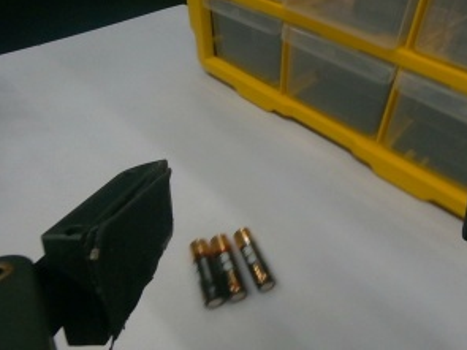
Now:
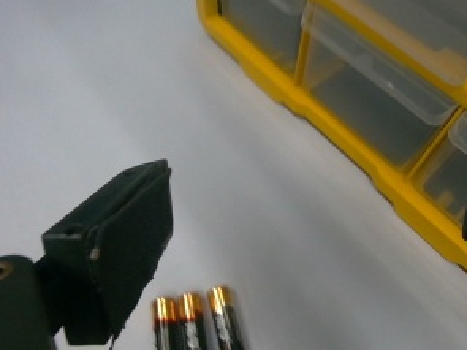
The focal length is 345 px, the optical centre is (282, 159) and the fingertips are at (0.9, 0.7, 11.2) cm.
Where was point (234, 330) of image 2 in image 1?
[259, 256]
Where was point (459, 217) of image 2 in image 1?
[425, 163]
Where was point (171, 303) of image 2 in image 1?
[206, 242]
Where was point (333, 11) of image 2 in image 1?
[304, 24]
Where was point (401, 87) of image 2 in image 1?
[358, 65]
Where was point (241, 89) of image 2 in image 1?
[238, 106]
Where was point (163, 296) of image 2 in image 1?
[199, 238]
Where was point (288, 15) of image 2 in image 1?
[270, 34]
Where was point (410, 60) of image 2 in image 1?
[360, 43]
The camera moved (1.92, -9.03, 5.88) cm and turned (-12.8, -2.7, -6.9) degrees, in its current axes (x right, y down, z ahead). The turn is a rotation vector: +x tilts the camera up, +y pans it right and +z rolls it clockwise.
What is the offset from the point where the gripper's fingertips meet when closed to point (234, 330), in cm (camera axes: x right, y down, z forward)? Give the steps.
In image 1: (259, 256)
Lens distortion: small
With the camera's turn undone = (259, 256) rotated by (12.8, 2.7, 6.9) degrees = (269, 174)
Shift in y = 174 - 330 = -156 px
Pixels from centre = 174 - 159 = 15 px
Depth = (focal length * move down - pixels from centre * move ahead) / shift = (345 * (-9.03) - 15 * 5.88) / (-156) = (-3115.35 - 88.2) / (-156) = -3203.55 / (-156) = 20.5 cm
Right of the camera = (x - centre x) * depth / focal length = (234 - 282) * 20.5 / 345 = -2.9 cm
Down from the camera = (y - centre y) * depth / focal length = (330 - 159) * 20.5 / 345 = 10.2 cm
From the fingertips = (right, down, depth) - fingertips = (-2.9, 10.2, 20.5) - (0.9, 0.7, 11.2) = (-3.8, 9.5, 9.3) cm
Would closing now pinch that exact spot? no
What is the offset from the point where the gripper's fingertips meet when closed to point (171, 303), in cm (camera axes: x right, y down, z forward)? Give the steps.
In image 1: (206, 242)
Lens distortion: small
With the camera's turn undone = (206, 242) rotated by (12.8, 2.7, 6.9) degrees = (220, 155)
Shift in y = 155 - 303 = -148 px
Pixels from centre = 155 - 159 = -4 px
Depth = (focal length * move down - pixels from centre * move ahead) / shift = (345 * (-9.03) - (-4) * 5.88) / (-148) = (-3115.35 - (-23.52)) / (-148) = -3091.83 / (-148) = 20.9 cm
Right of the camera = (x - centre x) * depth / focal length = (171 - 282) * 20.9 / 345 = -6.7 cm
Down from the camera = (y - centre y) * depth / focal length = (303 - 159) * 20.9 / 345 = 8.7 cm
From the fingertips = (right, down, depth) - fingertips = (-6.7, 8.7, 20.9) - (0.9, 0.7, 11.2) = (-7.6, 8.0, 9.7) cm
Would closing now pinch that exact spot? no
